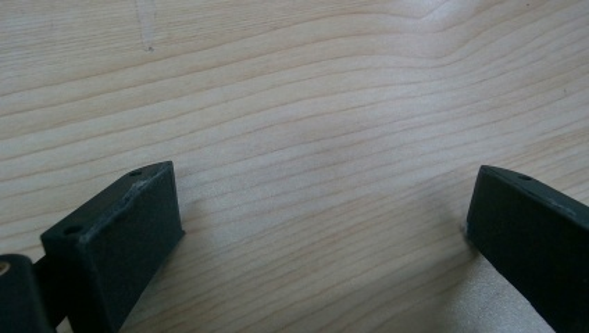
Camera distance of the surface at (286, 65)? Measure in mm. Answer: Around 126 mm.
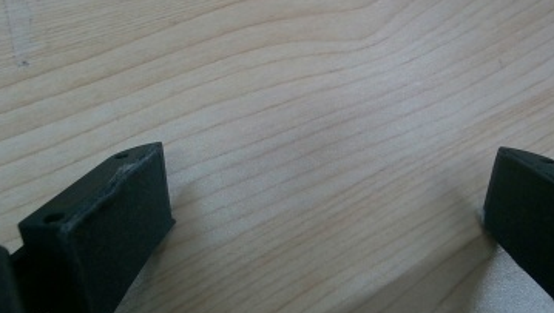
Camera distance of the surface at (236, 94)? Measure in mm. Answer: Around 116 mm.
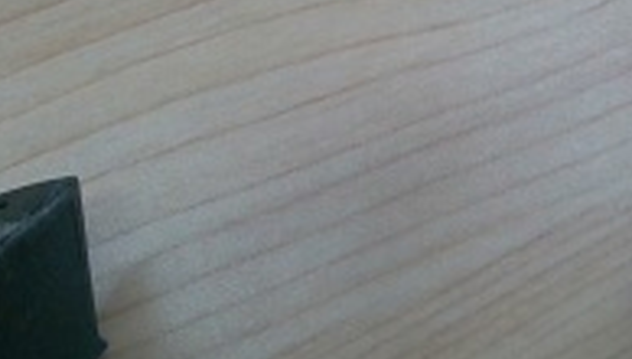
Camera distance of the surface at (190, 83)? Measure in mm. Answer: Around 117 mm.
